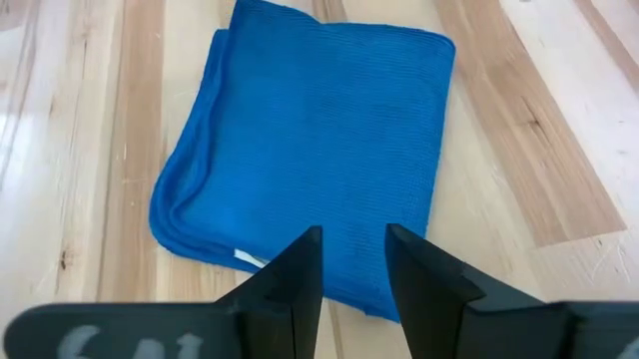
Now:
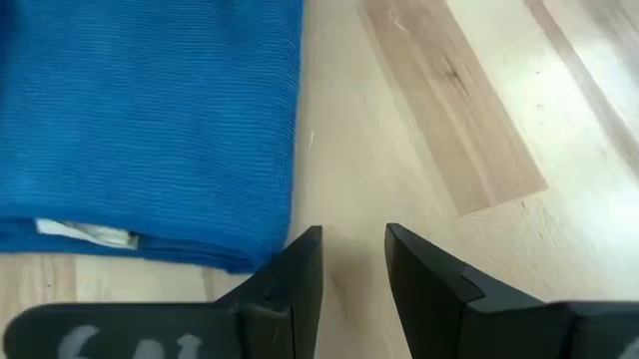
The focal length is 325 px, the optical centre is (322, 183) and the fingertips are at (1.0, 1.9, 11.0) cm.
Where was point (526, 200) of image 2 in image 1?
[603, 238]
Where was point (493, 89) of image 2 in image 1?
[575, 136]
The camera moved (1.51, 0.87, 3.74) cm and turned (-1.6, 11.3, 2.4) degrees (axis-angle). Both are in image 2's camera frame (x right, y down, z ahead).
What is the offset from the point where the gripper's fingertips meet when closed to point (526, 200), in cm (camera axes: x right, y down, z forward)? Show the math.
Match in image 1: (603, 238)
Lens distortion: small, but there's too little parallax to triangulate reliably
Depth by eye ≈ 12.1 cm
Right of the camera = (x - centre x) * depth / focal length = (526 - 322) * 12.1 / 325 = 7.6 cm
Down from the camera = (y - centre y) * depth / focal length = (200 - 183) * 12.1 / 325 = 0.6 cm
From the fingertips = (right, down, depth) - fingertips = (7.6, 0.6, 12.1) - (1.0, 1.9, 11.0) = (6.6, -1.3, 1.1) cm
Between the fingers? no
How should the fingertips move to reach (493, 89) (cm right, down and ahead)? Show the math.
Match in image 1: (575, 136)
Lens distortion: small
Without the rotation = (575, 136) rotated by (1.6, -11.3, -2.4) degrees = (484, 125)
Disparity in y = 125 - 89 = 36 px
Pixels from centre = 125 - 183 = -58 px
Depth = (focal length * move down - pixels from centre * move ahead) / disparity = (325 * 0.87 - (-58) * 3.74) / 36 = (282.75 - (-216.92)) / 36 = 499.67 / 36 = 13.9 cm
Right of the camera = (x - centre x) * depth / focal length = (493 - 322) * 13.9 / 325 = 7.3 cm
Down from the camera = (y - centre y) * depth / focal length = (89 - 183) * 13.9 / 325 = -4.0 cm
From the fingertips = (right, down, depth) - fingertips = (7.3, -4.0, 13.9) - (1.0, 1.9, 11.0) = (6.3, -5.9, 2.9) cm
Between the fingers? no
